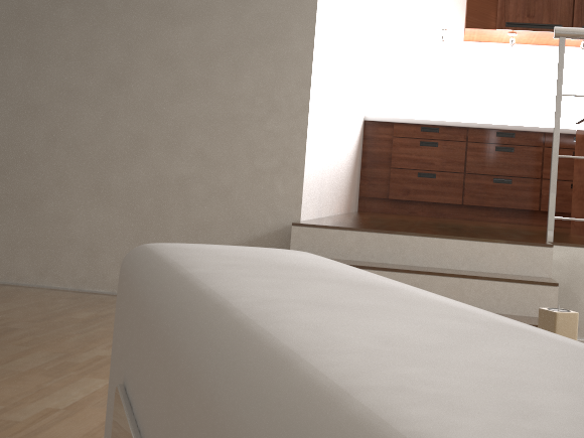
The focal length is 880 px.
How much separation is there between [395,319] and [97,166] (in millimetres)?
4393

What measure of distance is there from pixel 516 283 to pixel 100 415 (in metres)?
2.04

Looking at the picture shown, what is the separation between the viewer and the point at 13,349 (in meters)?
3.07

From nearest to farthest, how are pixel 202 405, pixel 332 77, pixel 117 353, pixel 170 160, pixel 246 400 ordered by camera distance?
pixel 246 400 → pixel 202 405 → pixel 117 353 → pixel 170 160 → pixel 332 77

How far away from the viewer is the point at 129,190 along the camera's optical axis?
4574 millimetres

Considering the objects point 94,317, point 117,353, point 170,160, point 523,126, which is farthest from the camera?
point 523,126

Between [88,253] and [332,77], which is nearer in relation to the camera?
[88,253]

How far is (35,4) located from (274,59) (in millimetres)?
1329

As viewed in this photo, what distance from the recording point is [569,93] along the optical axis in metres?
7.64

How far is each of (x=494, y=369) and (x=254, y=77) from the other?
14.0 feet

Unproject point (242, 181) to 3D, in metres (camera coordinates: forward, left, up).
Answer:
(4.47, 0.25, 0.19)

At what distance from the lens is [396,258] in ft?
13.5

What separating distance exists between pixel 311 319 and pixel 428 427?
14 centimetres

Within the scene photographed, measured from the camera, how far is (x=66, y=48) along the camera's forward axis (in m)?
4.61

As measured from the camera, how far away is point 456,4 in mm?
7798

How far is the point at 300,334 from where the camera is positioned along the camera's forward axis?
303 millimetres

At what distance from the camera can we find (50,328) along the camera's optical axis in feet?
11.5

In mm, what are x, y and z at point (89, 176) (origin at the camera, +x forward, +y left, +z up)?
(4606, 1051, 222)

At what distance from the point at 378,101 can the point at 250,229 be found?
3.76m

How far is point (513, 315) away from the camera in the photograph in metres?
3.75

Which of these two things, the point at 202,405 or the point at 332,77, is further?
the point at 332,77

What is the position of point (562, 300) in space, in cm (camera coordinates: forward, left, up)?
(422, -129, -39)

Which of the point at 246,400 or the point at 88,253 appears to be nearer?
the point at 246,400
